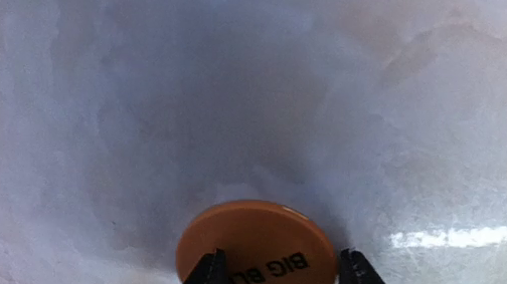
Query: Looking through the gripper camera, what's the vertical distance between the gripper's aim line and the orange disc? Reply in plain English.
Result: Nudge it 0.2 inches up.
